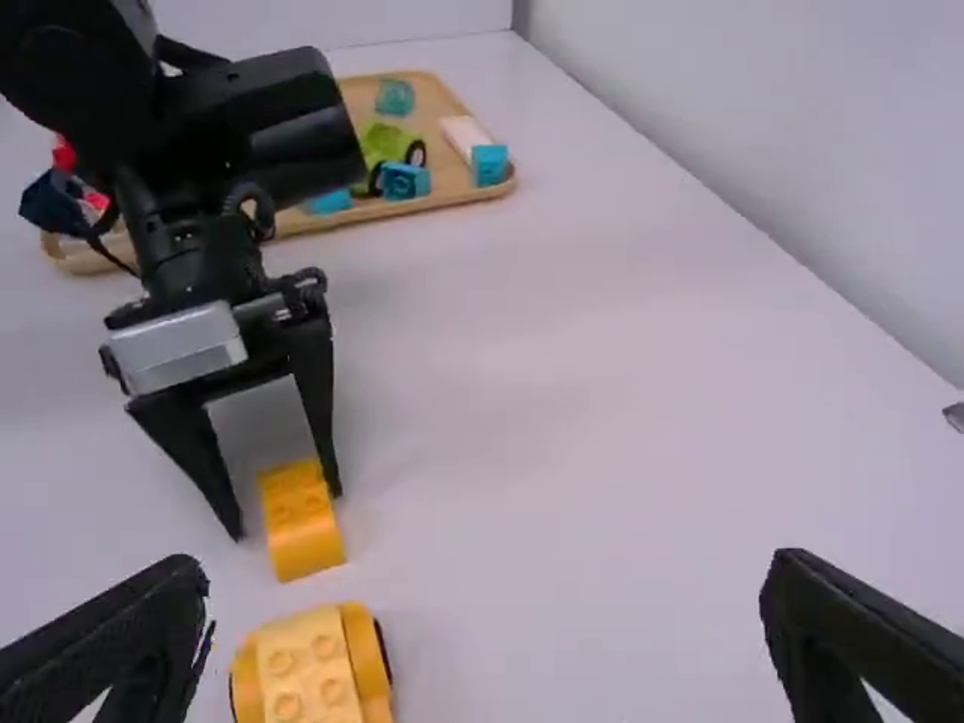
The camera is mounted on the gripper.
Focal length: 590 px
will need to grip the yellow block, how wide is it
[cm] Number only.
3.1
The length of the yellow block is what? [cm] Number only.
5.4
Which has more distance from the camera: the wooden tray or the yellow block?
wooden tray
